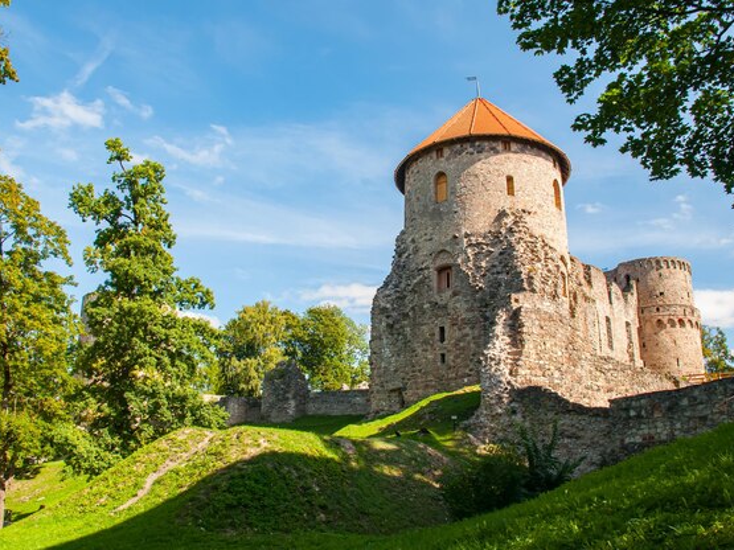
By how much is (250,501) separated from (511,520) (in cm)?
530

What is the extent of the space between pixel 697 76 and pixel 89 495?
1263cm

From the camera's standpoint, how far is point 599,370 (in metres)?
23.9

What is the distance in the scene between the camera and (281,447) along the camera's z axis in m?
13.3

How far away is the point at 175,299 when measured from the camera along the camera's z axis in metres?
21.3

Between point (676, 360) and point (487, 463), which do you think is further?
point (676, 360)

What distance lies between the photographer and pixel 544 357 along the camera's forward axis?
21.6m

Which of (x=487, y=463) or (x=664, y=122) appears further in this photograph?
(x=487, y=463)

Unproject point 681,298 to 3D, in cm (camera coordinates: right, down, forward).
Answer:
(2161, 159, 4696)

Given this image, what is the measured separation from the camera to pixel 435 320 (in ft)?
88.0

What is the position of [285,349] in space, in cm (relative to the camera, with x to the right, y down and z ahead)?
(-664, 606, 5560)

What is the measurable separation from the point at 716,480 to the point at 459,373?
19.2m

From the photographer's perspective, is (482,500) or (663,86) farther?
(482,500)

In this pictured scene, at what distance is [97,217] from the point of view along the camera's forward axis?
71.1ft

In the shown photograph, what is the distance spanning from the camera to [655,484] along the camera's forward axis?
7001mm

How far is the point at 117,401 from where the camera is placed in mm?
20255

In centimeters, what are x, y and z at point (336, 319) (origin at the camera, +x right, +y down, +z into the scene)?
(-253, 368, 5698)

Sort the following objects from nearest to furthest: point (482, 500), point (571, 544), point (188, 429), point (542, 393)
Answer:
point (571, 544), point (482, 500), point (188, 429), point (542, 393)

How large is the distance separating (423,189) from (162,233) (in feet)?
37.4

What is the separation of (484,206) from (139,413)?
15.0m

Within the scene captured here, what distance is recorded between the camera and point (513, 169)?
2763cm

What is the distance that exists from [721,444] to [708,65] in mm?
5189

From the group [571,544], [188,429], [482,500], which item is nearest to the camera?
[571,544]
